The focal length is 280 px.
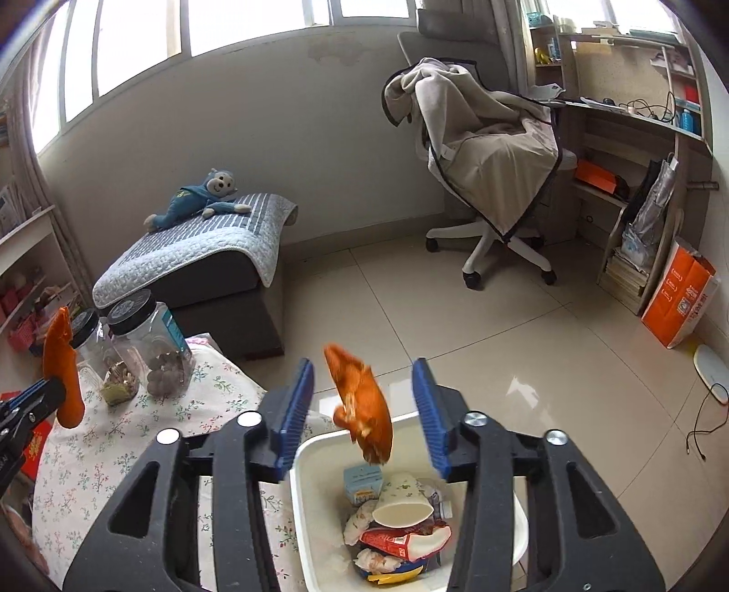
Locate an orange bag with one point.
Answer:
[679,296]

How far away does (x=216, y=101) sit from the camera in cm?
80.6

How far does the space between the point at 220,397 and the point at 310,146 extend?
1023 millimetres

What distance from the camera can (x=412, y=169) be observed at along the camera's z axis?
1197 mm

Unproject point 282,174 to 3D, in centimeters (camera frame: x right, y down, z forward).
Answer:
(-34.6, -51.7, 106.6)

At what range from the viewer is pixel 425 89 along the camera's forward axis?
630 millimetres

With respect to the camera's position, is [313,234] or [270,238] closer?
[270,238]

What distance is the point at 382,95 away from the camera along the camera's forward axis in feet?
2.70

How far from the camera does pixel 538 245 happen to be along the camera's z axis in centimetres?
113.1

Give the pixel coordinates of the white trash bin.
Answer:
(302, 501)

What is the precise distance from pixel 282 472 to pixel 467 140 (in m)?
0.84

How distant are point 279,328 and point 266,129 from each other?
0.80 m

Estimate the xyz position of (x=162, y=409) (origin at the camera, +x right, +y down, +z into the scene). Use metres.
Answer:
(-0.325, 0.178, 0.339)

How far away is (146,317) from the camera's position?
12.32 inches

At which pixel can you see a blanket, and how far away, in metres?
(492, 150), 0.624 metres

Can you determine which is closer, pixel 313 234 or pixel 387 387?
pixel 387 387

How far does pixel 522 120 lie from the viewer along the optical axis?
70.4cm

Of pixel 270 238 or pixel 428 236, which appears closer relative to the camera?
pixel 270 238

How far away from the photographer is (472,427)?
2.88 inches

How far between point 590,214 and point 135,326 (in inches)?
71.18
